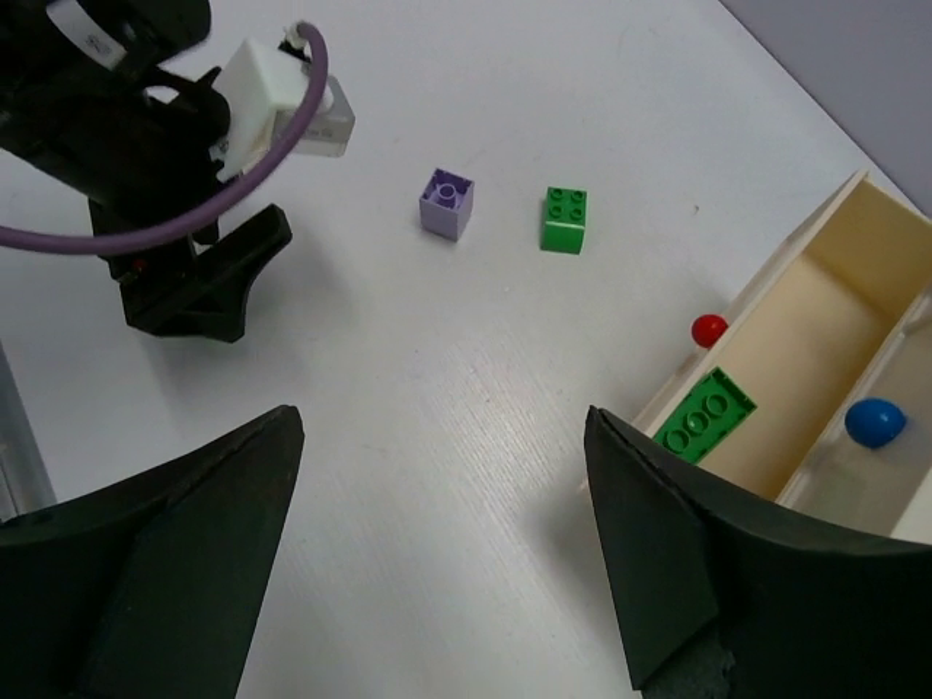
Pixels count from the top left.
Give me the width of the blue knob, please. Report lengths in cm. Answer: 1.8 centimetres
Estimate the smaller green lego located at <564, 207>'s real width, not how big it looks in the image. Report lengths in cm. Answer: 3.2 centimetres
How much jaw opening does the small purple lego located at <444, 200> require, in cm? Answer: 3.8 centimetres
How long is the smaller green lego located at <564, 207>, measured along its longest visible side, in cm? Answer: 4.8 centimetres
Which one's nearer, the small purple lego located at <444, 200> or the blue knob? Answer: the blue knob
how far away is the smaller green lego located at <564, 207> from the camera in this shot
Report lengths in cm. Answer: 44.8 centimetres
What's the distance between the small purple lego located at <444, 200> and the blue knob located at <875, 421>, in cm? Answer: 31.0 centimetres
